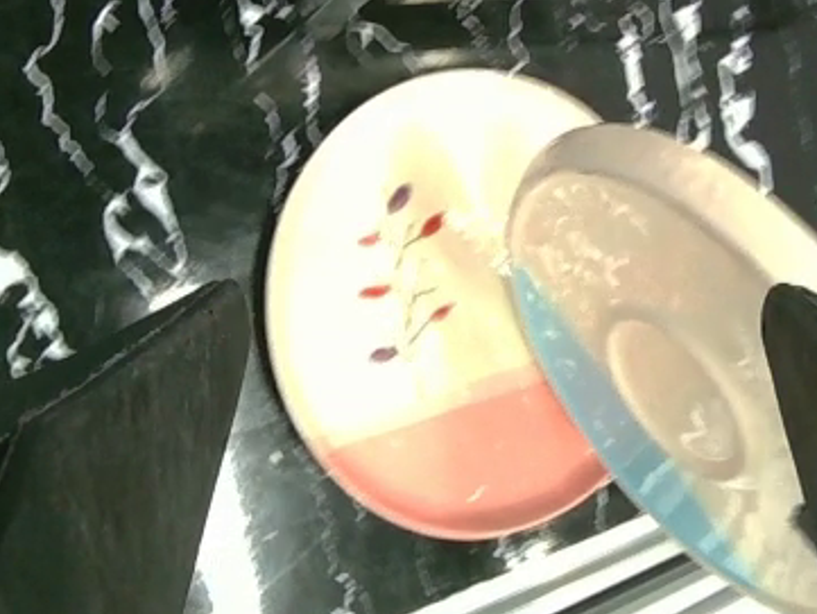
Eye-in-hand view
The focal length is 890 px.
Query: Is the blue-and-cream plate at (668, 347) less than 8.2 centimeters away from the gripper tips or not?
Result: nope
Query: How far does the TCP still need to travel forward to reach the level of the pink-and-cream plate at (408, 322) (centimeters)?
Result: About 12.5 centimeters along the axis.
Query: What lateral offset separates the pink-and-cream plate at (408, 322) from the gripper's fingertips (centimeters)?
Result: Just about 4.9 centimeters to the left.
